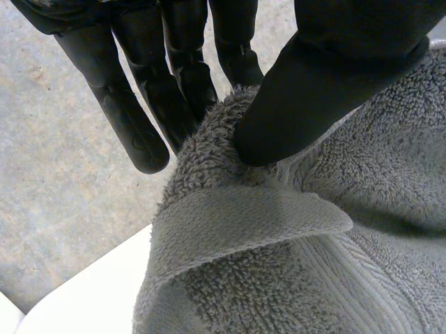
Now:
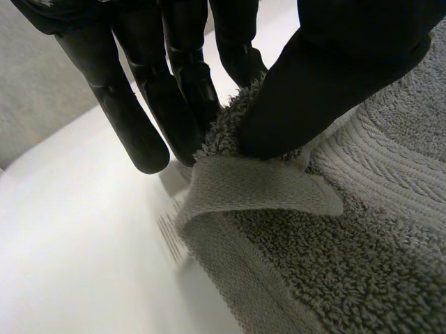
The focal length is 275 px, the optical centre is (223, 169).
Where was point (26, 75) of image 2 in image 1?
[59, 231]
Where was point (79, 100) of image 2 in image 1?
[98, 247]
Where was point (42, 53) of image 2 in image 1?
[74, 213]
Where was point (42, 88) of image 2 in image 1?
[69, 239]
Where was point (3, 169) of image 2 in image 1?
[25, 314]
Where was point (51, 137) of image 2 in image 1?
[71, 280]
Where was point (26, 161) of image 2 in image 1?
[46, 306]
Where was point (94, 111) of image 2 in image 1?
[109, 256]
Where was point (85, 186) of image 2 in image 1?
out of view
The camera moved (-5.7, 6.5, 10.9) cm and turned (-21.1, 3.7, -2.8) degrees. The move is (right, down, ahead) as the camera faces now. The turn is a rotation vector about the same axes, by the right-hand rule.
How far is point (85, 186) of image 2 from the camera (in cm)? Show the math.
Match in image 1: out of view, so can't triangulate
Depth ≈ 33.4 cm
